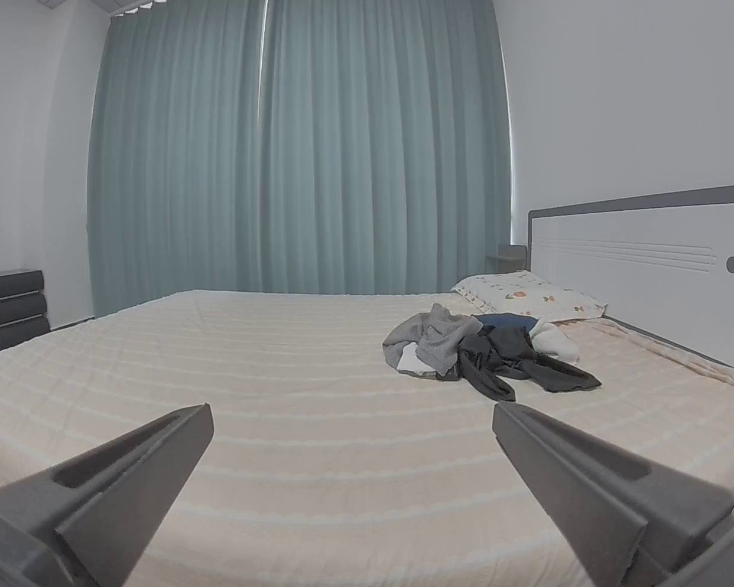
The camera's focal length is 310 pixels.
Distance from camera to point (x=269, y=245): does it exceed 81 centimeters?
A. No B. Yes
B
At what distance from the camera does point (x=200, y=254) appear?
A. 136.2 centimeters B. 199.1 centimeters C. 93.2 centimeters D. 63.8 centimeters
B
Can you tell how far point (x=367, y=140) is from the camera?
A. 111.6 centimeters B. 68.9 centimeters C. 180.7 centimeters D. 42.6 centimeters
C
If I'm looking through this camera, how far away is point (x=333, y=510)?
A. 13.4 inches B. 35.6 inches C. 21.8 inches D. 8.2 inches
A
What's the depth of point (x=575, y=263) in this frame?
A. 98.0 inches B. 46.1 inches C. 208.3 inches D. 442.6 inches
B
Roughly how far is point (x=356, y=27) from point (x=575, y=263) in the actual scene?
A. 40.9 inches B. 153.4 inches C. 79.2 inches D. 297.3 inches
C
